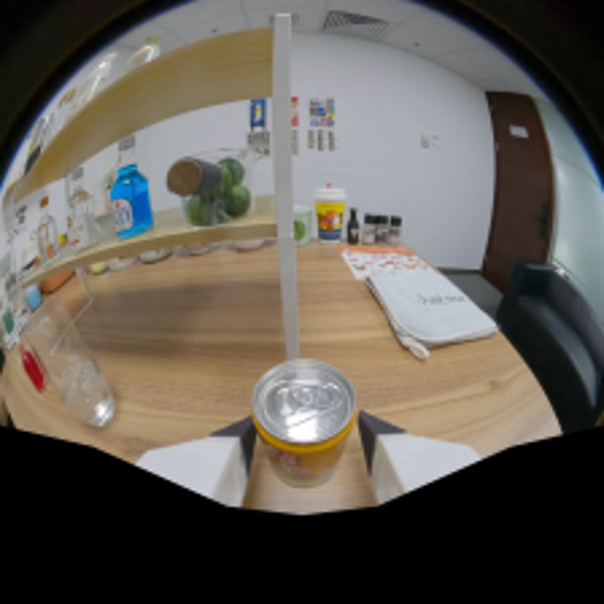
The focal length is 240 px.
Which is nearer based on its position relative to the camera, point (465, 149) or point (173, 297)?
point (173, 297)

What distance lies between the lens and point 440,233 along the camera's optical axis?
2.038 m

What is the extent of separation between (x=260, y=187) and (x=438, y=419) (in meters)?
1.943

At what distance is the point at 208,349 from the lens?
27.6 cm

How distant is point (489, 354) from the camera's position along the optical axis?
244mm

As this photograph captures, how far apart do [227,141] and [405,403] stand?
2.038 meters

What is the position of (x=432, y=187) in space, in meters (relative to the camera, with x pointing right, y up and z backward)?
(1.243, 1.109, -1.787)

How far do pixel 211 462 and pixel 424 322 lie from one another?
294mm

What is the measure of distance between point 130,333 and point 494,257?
3.084 m

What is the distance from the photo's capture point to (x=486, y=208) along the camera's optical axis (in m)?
1.881

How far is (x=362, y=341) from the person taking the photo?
0.288 metres

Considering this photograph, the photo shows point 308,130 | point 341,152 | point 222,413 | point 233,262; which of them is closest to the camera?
point 222,413

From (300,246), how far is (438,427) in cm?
52.0

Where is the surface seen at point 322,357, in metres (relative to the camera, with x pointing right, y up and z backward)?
(0.023, -0.062, -0.265)

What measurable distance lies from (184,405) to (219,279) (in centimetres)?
29.1

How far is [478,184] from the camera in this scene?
173.4cm

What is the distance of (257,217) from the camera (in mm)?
169

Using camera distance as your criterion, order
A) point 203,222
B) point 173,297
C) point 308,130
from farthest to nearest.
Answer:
point 308,130
point 173,297
point 203,222

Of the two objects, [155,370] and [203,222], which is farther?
[155,370]

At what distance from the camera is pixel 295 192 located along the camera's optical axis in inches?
70.39

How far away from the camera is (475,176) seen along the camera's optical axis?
5.538ft

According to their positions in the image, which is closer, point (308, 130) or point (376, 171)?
point (308, 130)

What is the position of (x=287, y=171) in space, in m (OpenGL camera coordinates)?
(-0.009, 0.082, -0.129)
